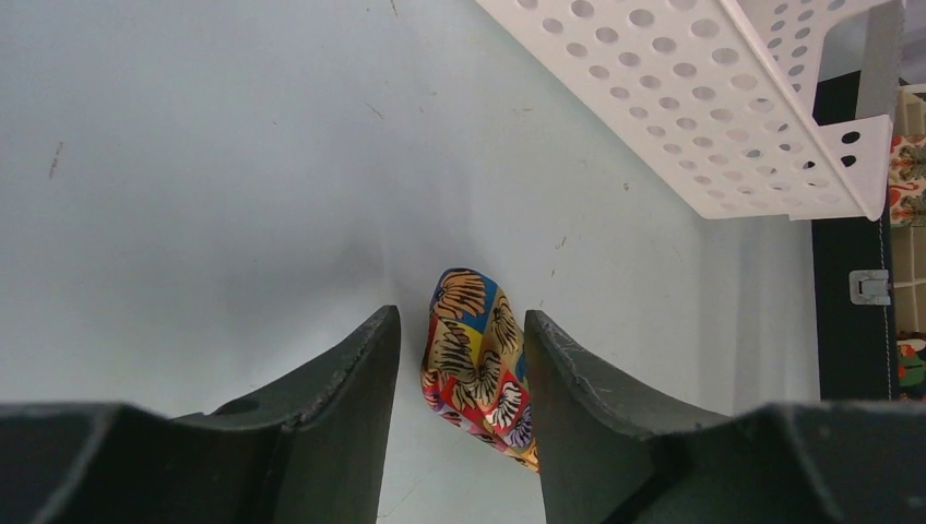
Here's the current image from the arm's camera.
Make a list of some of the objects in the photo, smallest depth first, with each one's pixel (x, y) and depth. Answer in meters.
- colorful patterned cloth: [474, 370]; 0.134 m
- white perforated plastic basket: [716, 96]; 0.186 m

